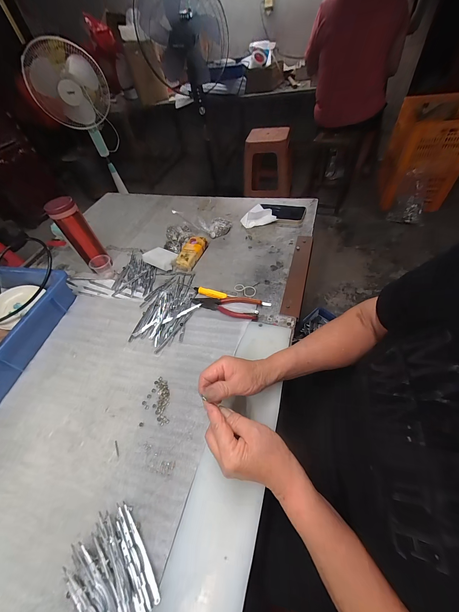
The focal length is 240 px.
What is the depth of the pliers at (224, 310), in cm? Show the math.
Edges: (193, 298), (257, 319)
Actual size across the line of sight ≈ 14.4 cm
Apparent size = √((257 − 193)² + (319 − 298)²) = 67 px
Depth = focal length × actual size ÷ apparent size = 240 × 14.4 ÷ 67 = 51.6 cm
